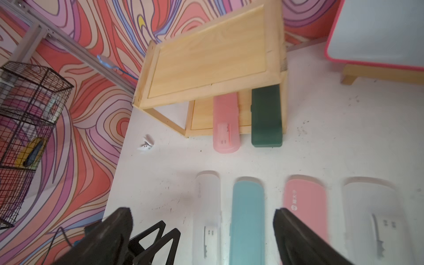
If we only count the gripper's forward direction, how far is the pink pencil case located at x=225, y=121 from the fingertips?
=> 338 millimetres.
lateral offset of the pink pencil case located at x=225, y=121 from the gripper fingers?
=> 58 millimetres right.
